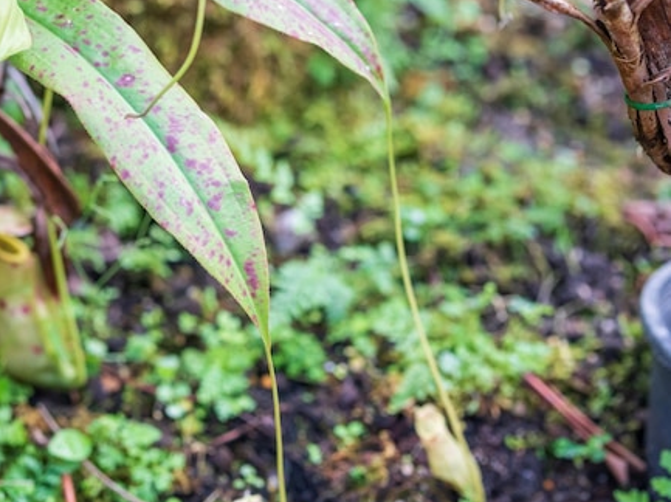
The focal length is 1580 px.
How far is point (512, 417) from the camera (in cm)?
92.5
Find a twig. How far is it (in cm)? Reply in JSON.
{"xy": [588, 429], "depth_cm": 91.5}
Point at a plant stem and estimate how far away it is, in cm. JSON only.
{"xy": [414, 301], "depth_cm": 78.6}
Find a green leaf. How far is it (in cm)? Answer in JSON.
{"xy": [154, 140], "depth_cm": 70.5}
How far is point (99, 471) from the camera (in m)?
0.868
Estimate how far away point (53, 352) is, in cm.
89.0
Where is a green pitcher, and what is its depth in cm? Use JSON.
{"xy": [27, 307], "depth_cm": 88.3}
